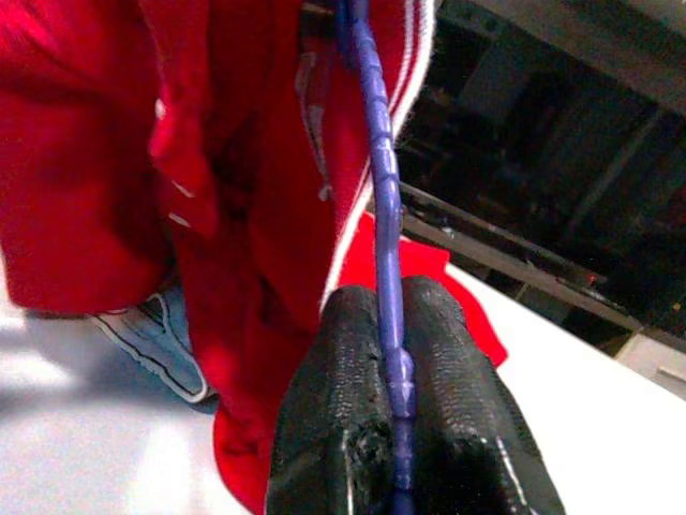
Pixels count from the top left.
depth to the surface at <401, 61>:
10 centimetres
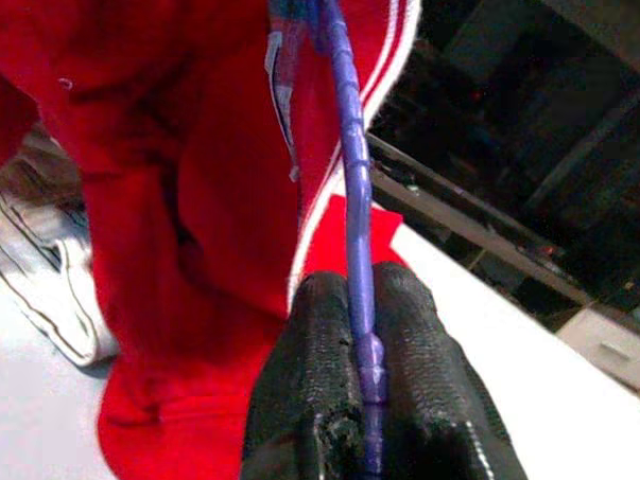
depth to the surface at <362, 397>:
7 centimetres
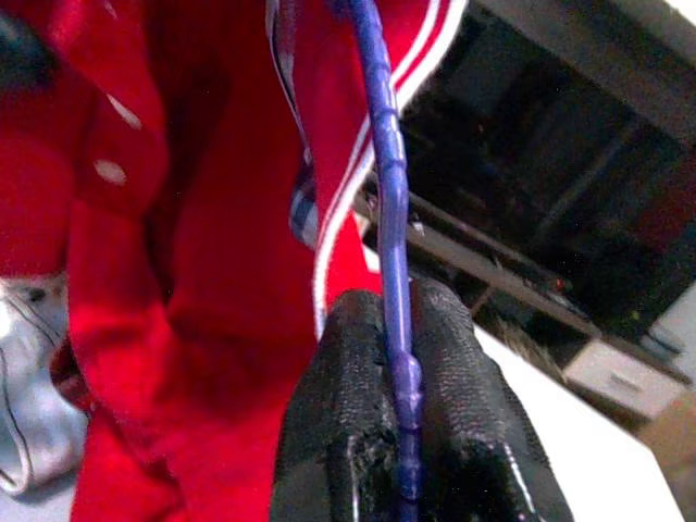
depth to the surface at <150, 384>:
19 centimetres
